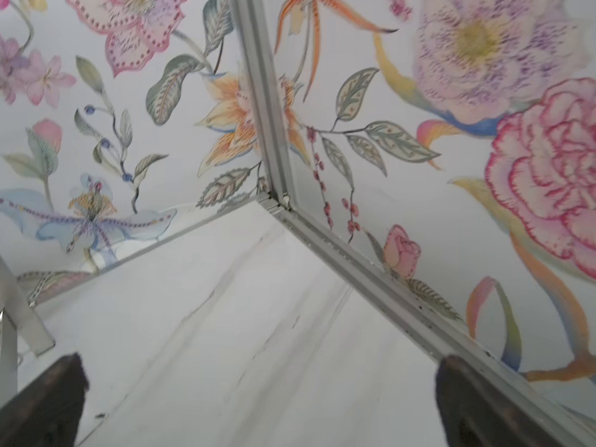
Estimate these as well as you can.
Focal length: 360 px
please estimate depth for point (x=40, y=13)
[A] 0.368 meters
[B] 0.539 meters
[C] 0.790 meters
[A]
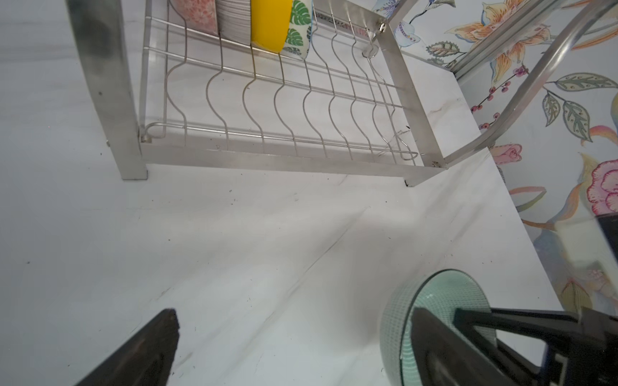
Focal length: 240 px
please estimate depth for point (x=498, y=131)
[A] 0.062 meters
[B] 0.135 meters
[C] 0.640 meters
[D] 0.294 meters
[D]
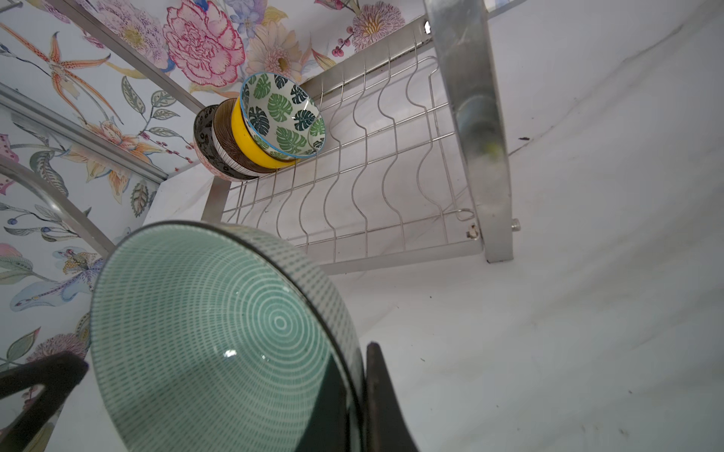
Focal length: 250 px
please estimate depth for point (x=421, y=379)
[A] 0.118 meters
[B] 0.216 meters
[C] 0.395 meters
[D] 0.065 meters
[B]
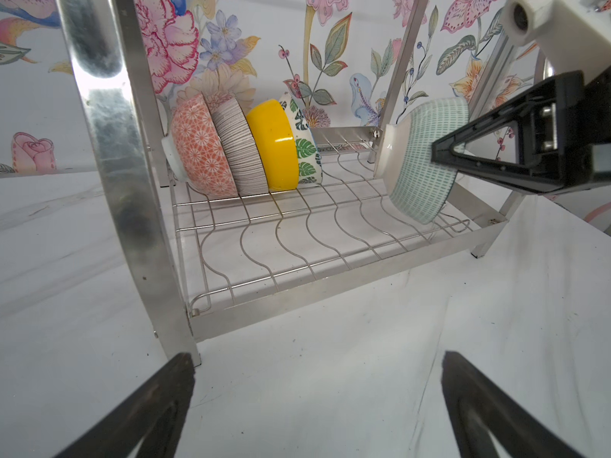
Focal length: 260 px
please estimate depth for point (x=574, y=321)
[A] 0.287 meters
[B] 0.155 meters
[A]
